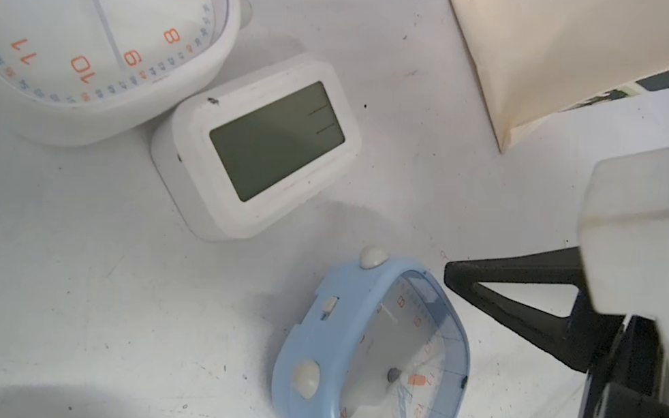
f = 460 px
depth margin the spot at (x=578, y=21) over the spot at (x=179, y=125) = 13.5 centimeters
depth reading for the spot at (x=94, y=354) = 16.3 centimeters
farther target (the spot at (x=229, y=257), the spot at (x=428, y=4)) = The spot at (x=428, y=4)
true distance the spot at (x=578, y=21) to the spot at (x=94, y=354) = 32.5 centimeters
d(the spot at (x=203, y=333), the spot at (x=437, y=194)) = 17.7 centimeters
distance camera to the spot at (x=437, y=194) = 30.5 centimeters
